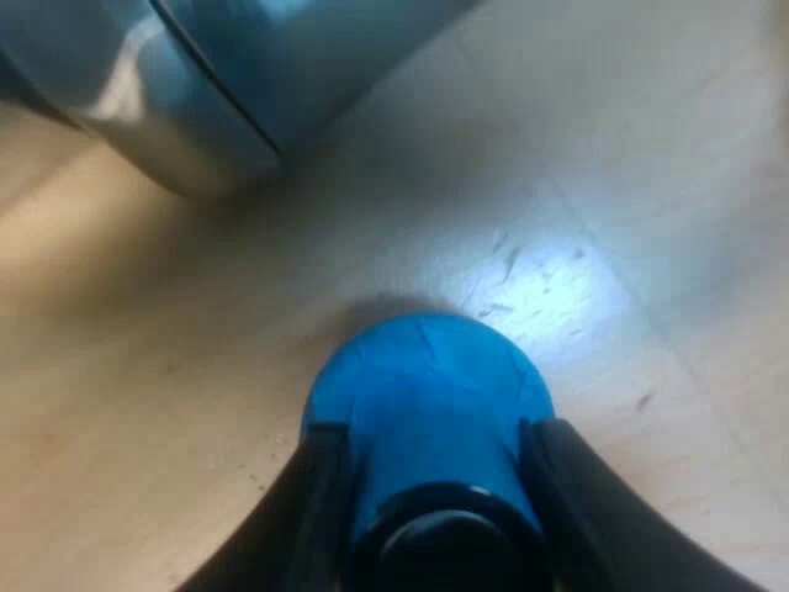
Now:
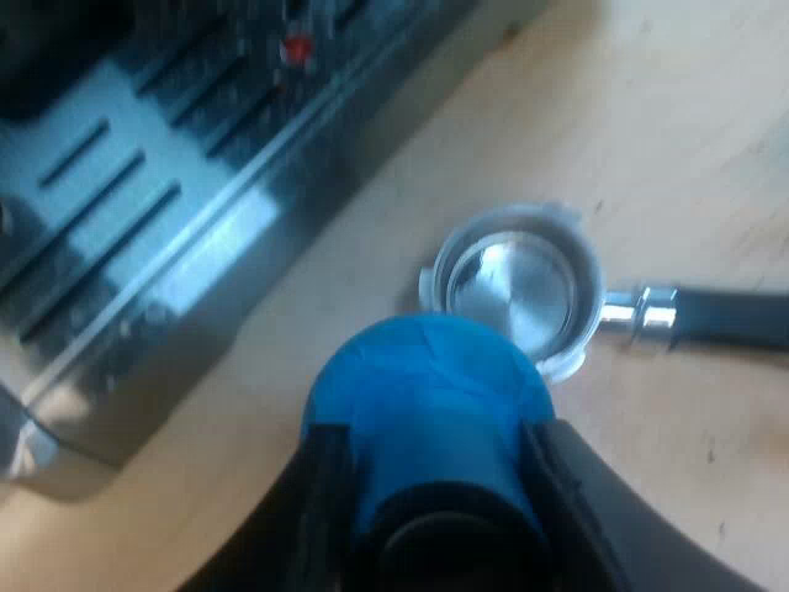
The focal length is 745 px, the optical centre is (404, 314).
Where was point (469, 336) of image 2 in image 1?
moved
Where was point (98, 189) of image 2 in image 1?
out of view
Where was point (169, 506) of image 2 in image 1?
[330, 252]
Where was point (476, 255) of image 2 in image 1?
out of view
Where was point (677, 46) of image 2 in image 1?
out of view
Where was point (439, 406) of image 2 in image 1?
moved
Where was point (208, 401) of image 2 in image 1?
[421, 98]
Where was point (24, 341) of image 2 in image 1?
out of view
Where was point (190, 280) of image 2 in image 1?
out of view
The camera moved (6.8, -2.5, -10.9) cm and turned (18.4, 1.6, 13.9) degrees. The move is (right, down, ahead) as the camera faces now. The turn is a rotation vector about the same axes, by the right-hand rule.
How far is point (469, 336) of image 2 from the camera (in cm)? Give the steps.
In image 1: it moved, so can't triangulate
Estimated depth ≈ 13.7 cm
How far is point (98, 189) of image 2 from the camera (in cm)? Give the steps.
In image 1: out of view, so can't triangulate
Estimated depth ≈ 23.8 cm
